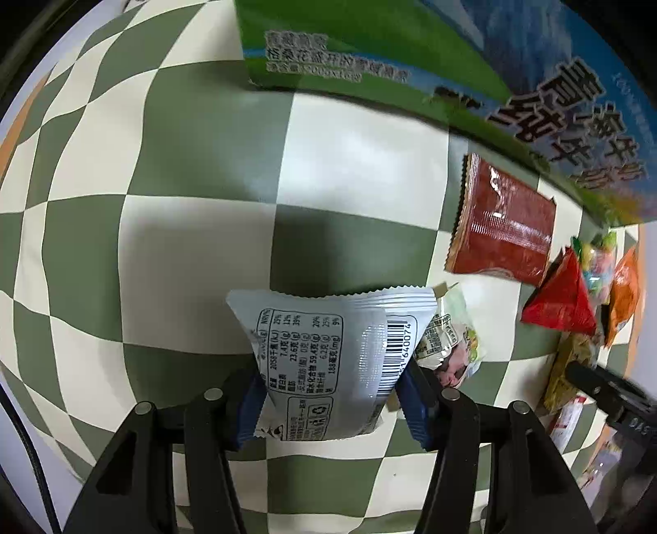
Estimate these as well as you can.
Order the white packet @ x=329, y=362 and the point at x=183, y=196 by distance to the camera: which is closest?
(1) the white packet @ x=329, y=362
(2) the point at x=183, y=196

1

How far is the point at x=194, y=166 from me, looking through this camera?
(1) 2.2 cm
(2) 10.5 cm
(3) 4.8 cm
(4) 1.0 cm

2

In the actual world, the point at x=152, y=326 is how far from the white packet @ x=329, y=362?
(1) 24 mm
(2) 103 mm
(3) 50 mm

2

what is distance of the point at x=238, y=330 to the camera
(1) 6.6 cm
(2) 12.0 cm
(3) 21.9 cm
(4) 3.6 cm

2

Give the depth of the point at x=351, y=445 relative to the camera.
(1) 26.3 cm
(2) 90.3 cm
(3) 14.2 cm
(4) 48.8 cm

3

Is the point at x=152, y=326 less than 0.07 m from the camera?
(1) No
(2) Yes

1

